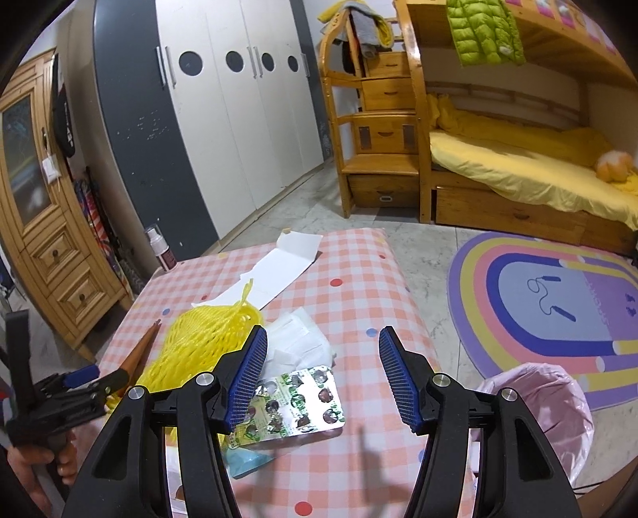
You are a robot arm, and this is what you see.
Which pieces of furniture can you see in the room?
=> Bunk bed, wardrobe, wooden cabinet, table
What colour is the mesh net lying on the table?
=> Yellow
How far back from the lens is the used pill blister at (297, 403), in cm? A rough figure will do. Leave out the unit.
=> 17
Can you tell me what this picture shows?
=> A black two-jawed gripper is held over a cluttered table with a checked cloth, in a bedroom with a wooden bunk bed, wardrobes and a colourful rug.
